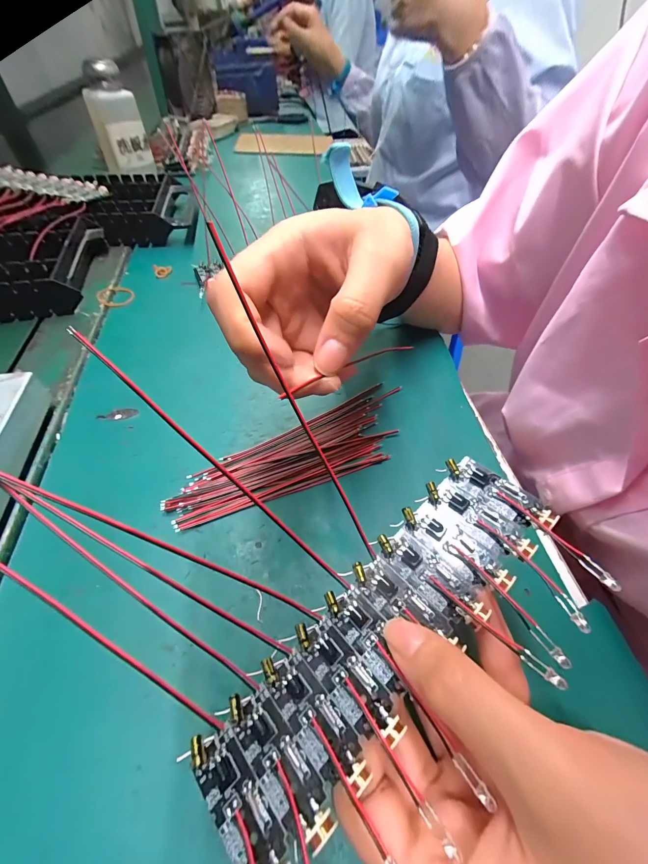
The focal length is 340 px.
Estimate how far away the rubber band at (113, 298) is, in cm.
32.7
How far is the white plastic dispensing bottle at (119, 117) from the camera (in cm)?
43.2
